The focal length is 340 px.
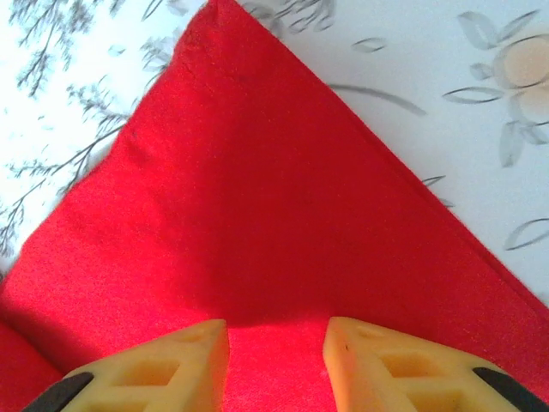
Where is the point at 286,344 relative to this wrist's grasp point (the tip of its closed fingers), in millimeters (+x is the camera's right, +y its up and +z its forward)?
(2, -5, 5)

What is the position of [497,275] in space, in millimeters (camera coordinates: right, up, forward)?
(53, -17, 79)

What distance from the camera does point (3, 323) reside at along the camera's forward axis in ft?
0.407

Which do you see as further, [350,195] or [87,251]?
[87,251]

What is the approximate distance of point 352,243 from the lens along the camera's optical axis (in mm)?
87

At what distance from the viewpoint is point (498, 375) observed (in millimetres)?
60

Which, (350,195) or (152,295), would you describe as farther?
(152,295)

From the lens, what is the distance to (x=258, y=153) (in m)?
0.091

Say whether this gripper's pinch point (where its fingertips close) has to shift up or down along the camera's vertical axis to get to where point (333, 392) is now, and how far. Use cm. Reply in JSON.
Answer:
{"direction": "down", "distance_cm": 1.8}

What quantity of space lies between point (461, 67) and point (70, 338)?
14.8cm

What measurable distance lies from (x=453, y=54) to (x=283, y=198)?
2.12 inches

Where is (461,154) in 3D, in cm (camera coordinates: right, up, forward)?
(4.4, 1.2, 7.9)

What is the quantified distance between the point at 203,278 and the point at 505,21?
10.1 centimetres

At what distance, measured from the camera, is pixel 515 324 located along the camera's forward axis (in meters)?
0.079

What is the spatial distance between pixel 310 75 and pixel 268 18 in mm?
20

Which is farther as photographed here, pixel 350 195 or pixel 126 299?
pixel 126 299

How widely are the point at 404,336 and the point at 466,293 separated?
0.066 ft

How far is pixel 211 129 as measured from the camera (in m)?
0.093

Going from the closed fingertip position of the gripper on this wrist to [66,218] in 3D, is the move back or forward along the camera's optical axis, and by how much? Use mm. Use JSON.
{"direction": "forward", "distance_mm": 18}

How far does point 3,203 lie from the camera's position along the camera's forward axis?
0.121 metres

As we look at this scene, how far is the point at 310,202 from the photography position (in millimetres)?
90

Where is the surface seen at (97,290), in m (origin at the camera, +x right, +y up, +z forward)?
(-0.061, -0.029, 0.113)

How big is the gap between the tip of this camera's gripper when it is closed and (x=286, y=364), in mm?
13

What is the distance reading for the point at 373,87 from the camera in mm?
83
